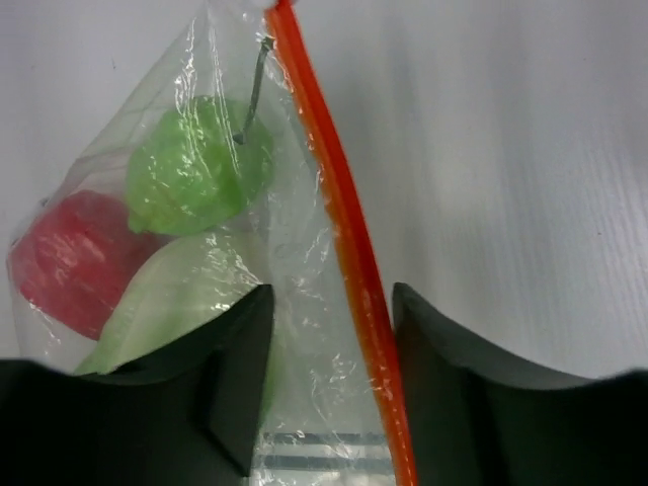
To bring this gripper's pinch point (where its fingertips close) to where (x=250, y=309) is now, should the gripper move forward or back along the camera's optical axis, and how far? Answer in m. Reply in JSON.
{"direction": "back", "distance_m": 0.034}

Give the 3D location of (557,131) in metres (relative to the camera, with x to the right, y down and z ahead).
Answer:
(0.105, -0.052, 0.181)

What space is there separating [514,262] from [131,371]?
0.178 m

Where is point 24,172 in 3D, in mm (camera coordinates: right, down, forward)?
(-254, -59, 326)

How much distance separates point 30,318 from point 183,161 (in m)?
0.284

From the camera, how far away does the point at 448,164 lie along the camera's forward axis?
0.658 ft

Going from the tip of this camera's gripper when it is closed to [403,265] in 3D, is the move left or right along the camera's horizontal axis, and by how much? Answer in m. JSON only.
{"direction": "right", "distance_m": 0.039}

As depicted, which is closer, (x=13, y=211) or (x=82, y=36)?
(x=82, y=36)

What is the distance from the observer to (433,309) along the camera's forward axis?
0.115 metres

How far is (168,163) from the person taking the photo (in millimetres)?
166

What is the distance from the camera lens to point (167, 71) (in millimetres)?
258

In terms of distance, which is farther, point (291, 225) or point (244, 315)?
point (291, 225)

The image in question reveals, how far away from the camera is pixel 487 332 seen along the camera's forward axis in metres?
0.203

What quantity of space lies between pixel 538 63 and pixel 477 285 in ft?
0.356

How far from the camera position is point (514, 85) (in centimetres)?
18.5

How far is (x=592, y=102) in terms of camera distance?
174 millimetres

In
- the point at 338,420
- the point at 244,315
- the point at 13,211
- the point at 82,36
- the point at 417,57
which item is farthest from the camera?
the point at 13,211

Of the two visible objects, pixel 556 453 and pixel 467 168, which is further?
pixel 467 168

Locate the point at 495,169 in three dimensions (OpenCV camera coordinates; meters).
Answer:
(0.081, -0.036, 0.193)

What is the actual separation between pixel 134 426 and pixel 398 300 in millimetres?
93

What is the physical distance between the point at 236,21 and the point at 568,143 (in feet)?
0.638

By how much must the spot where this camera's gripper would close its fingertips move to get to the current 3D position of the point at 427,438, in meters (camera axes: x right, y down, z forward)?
(0.022, 0.026, -0.058)

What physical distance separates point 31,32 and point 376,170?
0.973 feet

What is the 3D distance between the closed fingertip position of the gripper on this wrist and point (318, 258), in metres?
0.074

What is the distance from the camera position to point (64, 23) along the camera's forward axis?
0.289 m

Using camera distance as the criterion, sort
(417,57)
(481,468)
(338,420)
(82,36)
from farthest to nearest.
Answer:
1. (82,36)
2. (338,420)
3. (417,57)
4. (481,468)

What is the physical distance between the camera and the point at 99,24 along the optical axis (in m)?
0.277
